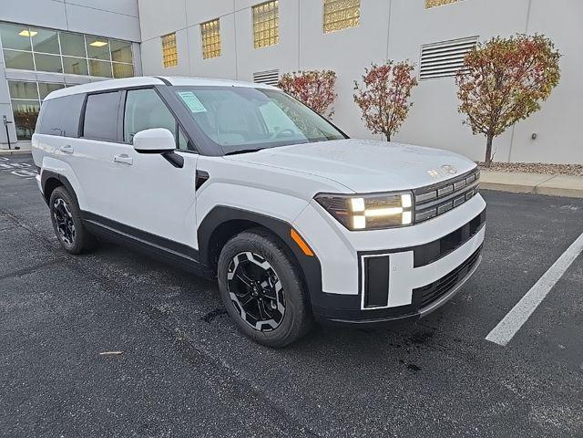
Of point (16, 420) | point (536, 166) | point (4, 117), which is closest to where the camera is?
point (16, 420)

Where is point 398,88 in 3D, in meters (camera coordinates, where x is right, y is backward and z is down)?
(3.22, -11.77, -3.91)

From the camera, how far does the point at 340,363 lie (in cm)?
239

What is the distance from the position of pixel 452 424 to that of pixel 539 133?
10326mm

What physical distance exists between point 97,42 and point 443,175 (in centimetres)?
2560

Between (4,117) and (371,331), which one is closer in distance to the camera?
(371,331)

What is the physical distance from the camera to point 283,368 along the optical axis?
2359mm

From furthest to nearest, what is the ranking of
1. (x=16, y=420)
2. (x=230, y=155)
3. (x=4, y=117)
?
(x=4, y=117)
(x=230, y=155)
(x=16, y=420)

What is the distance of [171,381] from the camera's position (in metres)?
2.25

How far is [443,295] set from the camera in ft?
7.68

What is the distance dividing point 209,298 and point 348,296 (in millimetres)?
1580

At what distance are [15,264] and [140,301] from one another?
1.98 meters

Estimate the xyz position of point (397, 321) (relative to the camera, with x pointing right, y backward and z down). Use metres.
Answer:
(0.58, -2.14, 0.56)

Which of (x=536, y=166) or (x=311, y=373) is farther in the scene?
(x=536, y=166)

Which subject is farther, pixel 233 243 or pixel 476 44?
pixel 476 44

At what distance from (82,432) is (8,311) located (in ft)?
5.90

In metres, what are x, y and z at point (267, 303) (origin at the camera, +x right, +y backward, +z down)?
(-0.16, -2.51, 0.54)

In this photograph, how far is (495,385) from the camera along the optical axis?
2.18 meters

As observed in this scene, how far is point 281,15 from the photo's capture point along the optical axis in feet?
49.5

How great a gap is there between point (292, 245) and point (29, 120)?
23384 millimetres

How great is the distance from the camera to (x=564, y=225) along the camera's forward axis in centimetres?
526

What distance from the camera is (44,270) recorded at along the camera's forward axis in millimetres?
4016

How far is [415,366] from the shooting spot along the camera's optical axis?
2.36m
